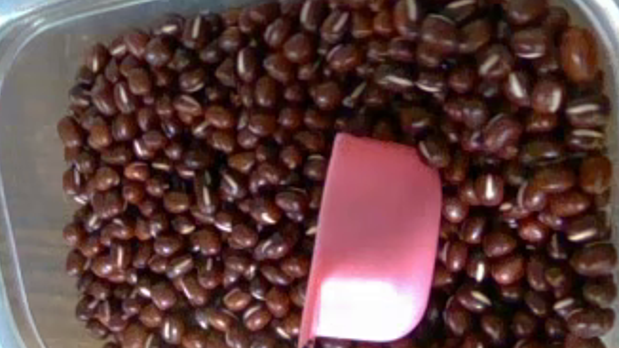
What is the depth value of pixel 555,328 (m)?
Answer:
Approximately 0.121 m.
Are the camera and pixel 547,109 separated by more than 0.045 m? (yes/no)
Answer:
Yes.
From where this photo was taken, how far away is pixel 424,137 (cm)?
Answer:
Approximately 12.3 cm.
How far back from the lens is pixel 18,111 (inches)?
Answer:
Approximately 6.1 in.
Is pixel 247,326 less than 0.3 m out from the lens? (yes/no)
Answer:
Yes.
